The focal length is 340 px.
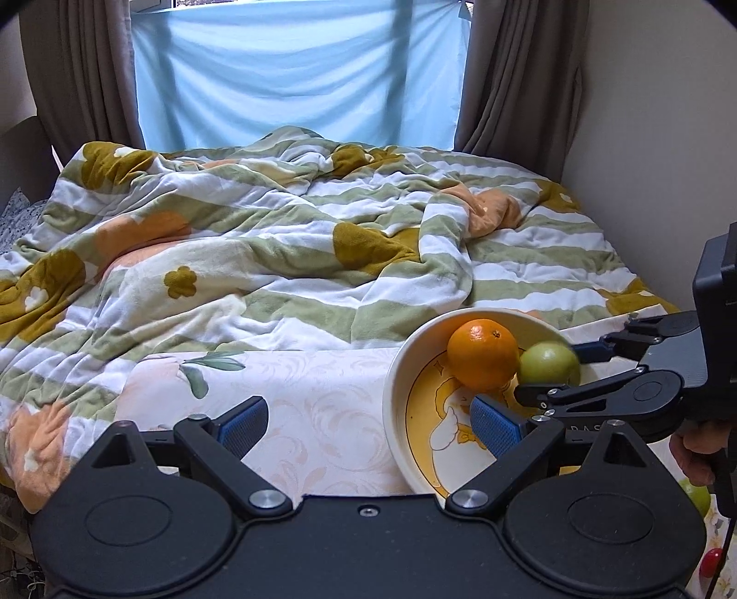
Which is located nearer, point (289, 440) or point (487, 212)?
point (289, 440)

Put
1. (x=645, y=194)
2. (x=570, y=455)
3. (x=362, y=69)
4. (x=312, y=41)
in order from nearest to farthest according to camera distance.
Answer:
(x=570, y=455)
(x=645, y=194)
(x=312, y=41)
(x=362, y=69)

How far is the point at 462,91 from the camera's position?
105.6cm

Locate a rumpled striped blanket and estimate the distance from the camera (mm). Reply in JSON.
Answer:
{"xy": [277, 240], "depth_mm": 630}

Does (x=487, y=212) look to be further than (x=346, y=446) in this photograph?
Yes

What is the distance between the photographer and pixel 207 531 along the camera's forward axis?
0.158 ft

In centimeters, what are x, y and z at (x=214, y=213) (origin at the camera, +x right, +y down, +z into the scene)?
(-34.8, -24.5, 69.7)

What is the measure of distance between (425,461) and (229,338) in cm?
40.2

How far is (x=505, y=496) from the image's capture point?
0.06 meters

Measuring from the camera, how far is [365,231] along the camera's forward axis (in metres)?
0.64

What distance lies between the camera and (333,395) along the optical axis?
0.27 m

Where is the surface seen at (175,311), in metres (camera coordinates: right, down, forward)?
(-0.343, -0.019, 0.543)

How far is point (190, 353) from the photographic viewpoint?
0.990 feet

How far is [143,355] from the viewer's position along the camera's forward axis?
0.49m

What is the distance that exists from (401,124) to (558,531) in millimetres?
1458

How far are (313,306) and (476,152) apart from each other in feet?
3.37

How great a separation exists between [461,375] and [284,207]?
0.60 m

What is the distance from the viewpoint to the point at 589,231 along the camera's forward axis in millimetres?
783
